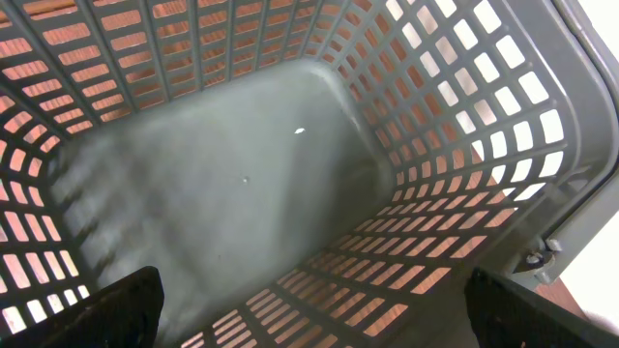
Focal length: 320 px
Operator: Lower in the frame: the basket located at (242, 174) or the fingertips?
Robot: the fingertips
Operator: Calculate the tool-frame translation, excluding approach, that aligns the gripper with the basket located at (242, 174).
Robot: left: 78mm / down: 83mm
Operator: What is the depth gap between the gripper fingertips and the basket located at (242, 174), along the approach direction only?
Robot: 247mm
